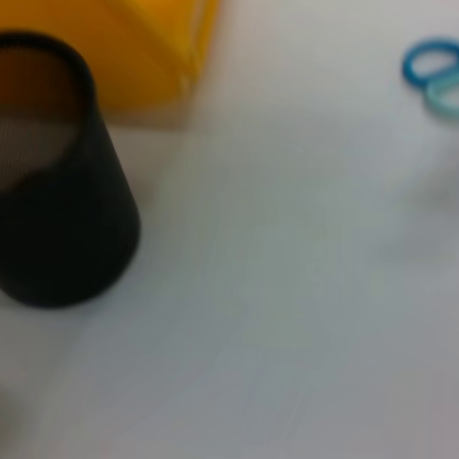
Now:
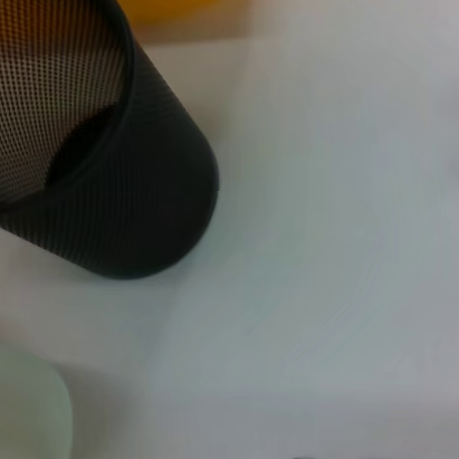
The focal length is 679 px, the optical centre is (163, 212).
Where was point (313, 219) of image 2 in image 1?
[211, 281]
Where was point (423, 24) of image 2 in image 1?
[319, 146]
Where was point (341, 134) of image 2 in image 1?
[244, 218]
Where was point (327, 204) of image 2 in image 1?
[224, 271]
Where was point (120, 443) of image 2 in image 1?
[10, 452]
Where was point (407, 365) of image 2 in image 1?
[267, 408]
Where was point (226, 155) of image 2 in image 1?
[149, 220]
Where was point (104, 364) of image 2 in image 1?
[10, 380]
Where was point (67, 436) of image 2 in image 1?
out of view
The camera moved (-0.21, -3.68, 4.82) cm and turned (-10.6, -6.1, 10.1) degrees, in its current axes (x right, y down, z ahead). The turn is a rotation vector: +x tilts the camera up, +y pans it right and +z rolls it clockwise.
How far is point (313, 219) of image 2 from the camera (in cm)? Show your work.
Match in image 1: (211, 281)
Lens distortion: small
With the camera's turn undone = (211, 281) rotated by (10.6, 6.1, -10.1) degrees = (285, 140)
Disparity in y = 140 - 219 = -79 px
Pixels from centre = 140 - 212 = -72 px
Depth = (focal length × move down - pixels from centre × move ahead) / disparity = (679 × (-3.68) - (-72) × 4.82) / (-79) = (-2498.72 - (-347.04)) / (-79) = -2151.68 / (-79) = 27.2 cm
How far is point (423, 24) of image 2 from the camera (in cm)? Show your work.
Match in image 1: (319, 146)
Lens distortion: small
With the camera's turn undone = (319, 146) rotated by (10.6, 6.1, -10.1) degrees = (378, -24)
Disparity in y = -24 - 24 = -48 px
Pixels from centre = -24 - 212 = -236 px
Depth = (focal length × move down - pixels from centre × move ahead) / disparity = (679 × (-3.68) - (-236) × 4.82) / (-48) = (-2498.72 - (-1137.52)) / (-48) = -1361.2 / (-48) = 28.4 cm
